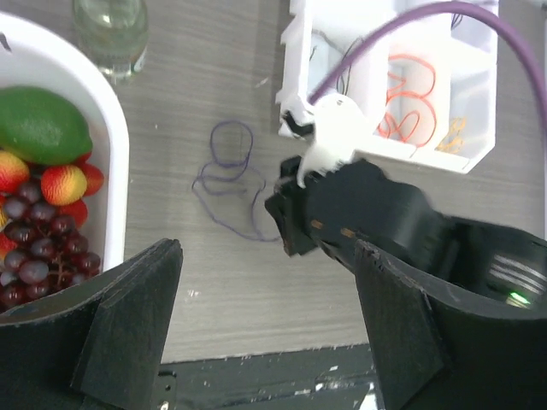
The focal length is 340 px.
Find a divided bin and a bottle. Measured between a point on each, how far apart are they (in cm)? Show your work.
Divided bin: pixel (441, 128), depth ≈ 49.5 cm
Bottle: pixel (111, 27), depth ≈ 28.8 cm
Gap in the image plane ≈ 39.1 cm
Depth gap = 49.5 - 28.8 = 20.7 cm
Straight-line distance = √(gap in the image plane² + depth gap²) = √(39.1² + 20.7²) = 44.2 cm
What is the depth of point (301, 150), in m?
0.490
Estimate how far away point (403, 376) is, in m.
0.094
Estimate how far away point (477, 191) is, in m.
0.636
